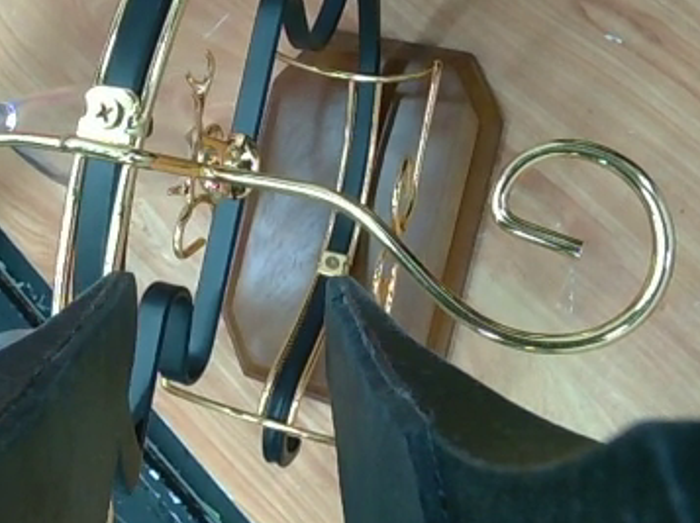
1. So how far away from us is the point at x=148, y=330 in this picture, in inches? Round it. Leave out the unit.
9
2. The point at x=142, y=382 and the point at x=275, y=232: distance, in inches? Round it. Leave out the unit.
10
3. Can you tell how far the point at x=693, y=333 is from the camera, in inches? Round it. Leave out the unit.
16
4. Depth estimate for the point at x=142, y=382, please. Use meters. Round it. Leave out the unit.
0.23
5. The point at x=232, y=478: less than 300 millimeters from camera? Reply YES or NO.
NO
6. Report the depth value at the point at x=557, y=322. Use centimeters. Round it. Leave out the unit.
43
